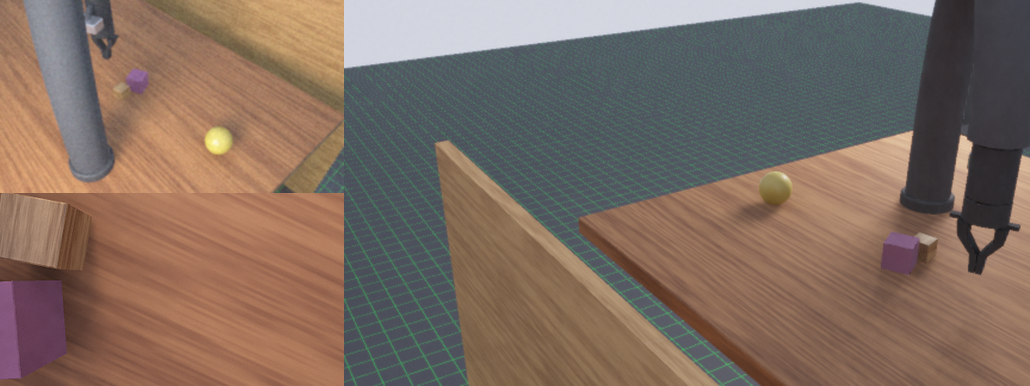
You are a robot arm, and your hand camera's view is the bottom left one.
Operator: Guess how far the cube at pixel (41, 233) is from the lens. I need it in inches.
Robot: ~5.4 inches
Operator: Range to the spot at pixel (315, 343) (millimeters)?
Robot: ~153 millimeters
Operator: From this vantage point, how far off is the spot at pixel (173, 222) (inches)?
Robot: ~6.3 inches
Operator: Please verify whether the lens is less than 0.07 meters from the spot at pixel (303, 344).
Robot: No
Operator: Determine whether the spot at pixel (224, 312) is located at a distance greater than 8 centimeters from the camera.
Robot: Yes
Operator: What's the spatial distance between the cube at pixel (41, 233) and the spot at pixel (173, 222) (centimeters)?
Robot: ~6.5 centimeters
